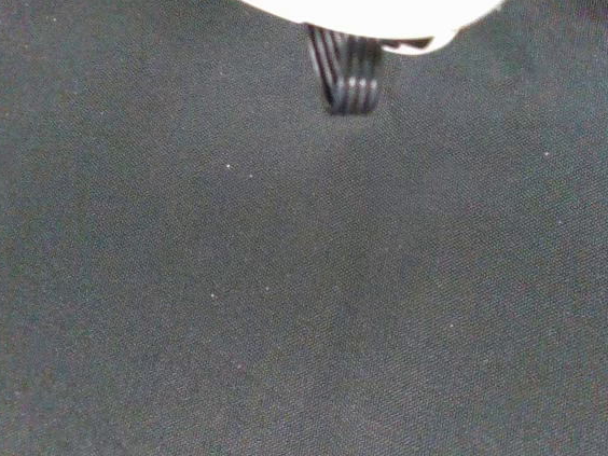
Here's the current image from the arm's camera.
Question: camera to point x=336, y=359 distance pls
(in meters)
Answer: Point x=336, y=359 sits 0.183m from the camera.

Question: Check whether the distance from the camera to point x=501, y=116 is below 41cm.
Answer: Yes

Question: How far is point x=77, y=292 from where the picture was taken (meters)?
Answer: The camera sees point x=77, y=292 at a depth of 0.189m.

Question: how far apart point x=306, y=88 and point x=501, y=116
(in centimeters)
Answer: The distance from point x=306, y=88 to point x=501, y=116 is 5.8cm.

